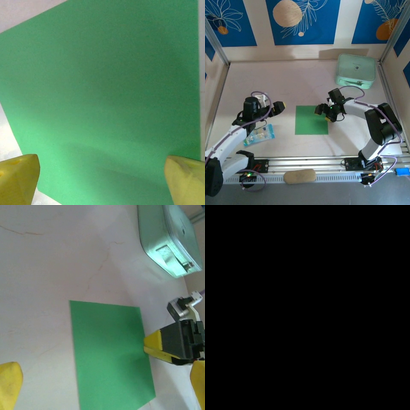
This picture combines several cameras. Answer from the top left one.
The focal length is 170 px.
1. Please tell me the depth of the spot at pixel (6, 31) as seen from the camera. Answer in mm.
129 millimeters.
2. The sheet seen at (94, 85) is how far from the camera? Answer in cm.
10.0 centimeters.
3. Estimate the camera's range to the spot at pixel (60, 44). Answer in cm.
10.2 centimeters.
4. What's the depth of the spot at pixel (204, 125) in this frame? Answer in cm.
7.3 centimeters.
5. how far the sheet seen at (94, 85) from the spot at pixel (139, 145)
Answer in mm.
44 millimeters.
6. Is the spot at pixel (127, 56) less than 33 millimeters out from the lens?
No.
